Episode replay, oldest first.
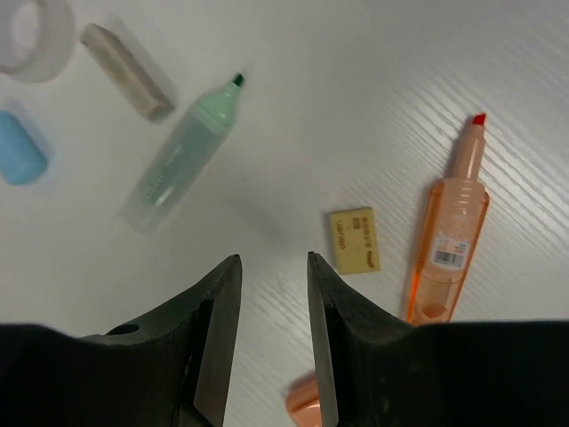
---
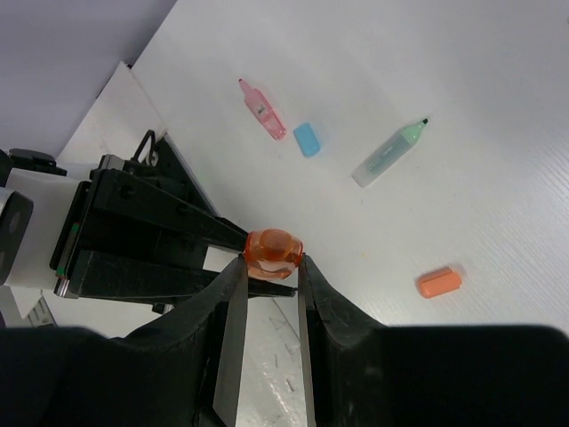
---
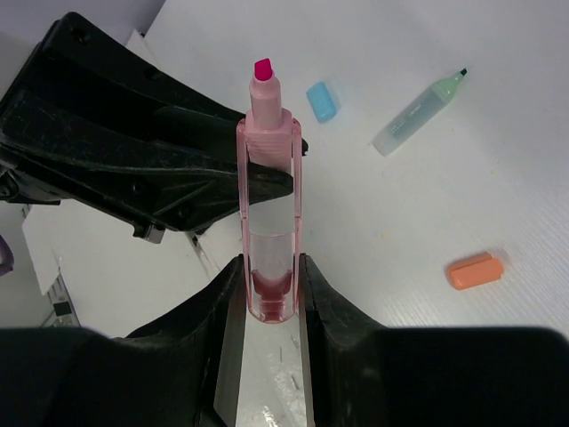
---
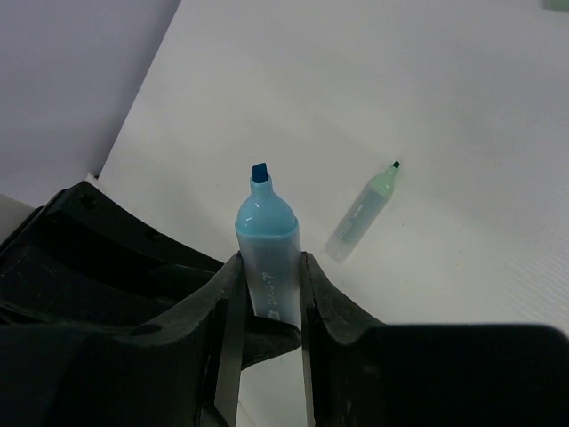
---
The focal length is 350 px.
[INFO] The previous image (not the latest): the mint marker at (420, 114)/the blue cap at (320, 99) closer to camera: mint marker
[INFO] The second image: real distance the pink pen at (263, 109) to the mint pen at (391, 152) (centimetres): 19
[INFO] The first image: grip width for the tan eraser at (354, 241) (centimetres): 2
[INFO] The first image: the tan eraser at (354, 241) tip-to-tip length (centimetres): 3
